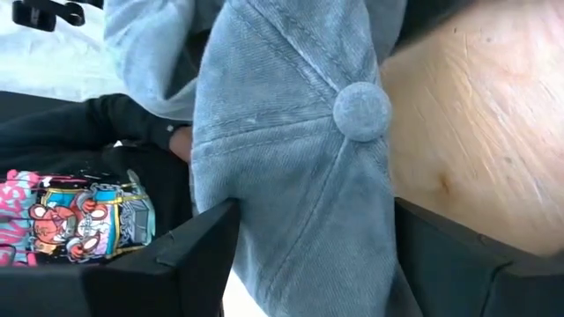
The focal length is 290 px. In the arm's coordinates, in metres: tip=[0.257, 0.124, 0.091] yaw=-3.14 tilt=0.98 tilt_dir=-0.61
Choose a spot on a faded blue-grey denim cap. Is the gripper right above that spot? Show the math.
Faded blue-grey denim cap: pixel (300, 176)
Spot straight below the gripper: (310, 209)
Gap right in the picture ≈ 0.006 m (measured in the arm's xy plane; from this camera angle, the point appears left of the landing spot)
Gap up in the picture ≈ 0.012 m
Picture right, in the arm's axes = (cos(yaw), sin(yaw)) = (cos(-3.14), sin(-3.14)) = (-1.000, -0.002)
Picture up, in the arm's axes = (-sin(yaw), cos(yaw)) = (0.002, -1.000)
Move = gap right × picture right + gap up × picture up = 0.006 × (-1.000, -0.002) + 0.012 × (0.002, -1.000) = (-0.006, -0.012) m
Target = tip + move = (0.257, 0.124) + (-0.006, -0.012) = (0.251, 0.112) m
Length of the move = √((-0.006)² + (-0.012)²) = 0.013 m
Lined up (within 0.02 m)? 0.013 < 0.02, so yes
